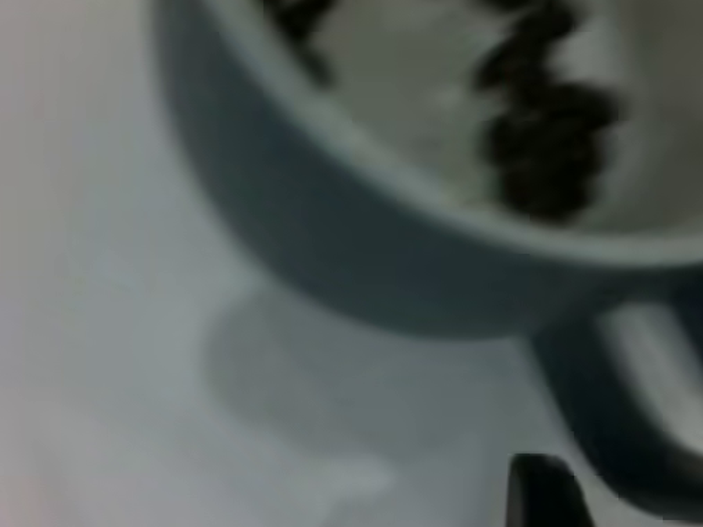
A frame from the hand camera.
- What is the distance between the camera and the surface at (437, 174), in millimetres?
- 174mm
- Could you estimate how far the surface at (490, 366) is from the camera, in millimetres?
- 173mm
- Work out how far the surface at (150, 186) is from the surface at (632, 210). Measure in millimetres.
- 98mm
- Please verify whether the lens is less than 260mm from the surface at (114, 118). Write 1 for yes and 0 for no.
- 1
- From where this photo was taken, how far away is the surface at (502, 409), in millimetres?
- 173mm
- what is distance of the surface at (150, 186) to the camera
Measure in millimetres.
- 166mm
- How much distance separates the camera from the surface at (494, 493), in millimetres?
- 172mm
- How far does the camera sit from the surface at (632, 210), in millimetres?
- 175mm
